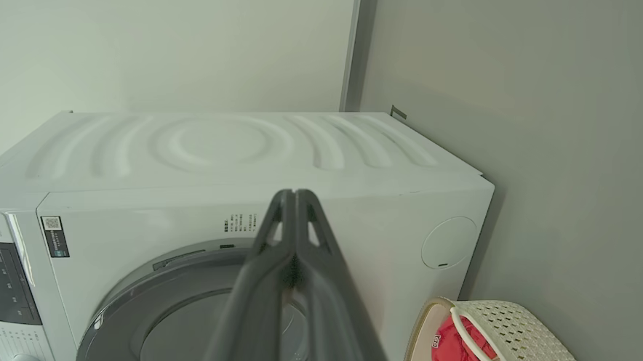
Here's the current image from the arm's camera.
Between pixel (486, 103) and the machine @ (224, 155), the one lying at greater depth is pixel (486, 103).
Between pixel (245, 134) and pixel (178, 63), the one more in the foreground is pixel (245, 134).
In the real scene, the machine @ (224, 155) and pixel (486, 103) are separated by 0.431 metres, point to point.
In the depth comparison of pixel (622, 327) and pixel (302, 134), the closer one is pixel (622, 327).
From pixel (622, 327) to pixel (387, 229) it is 0.286 metres.
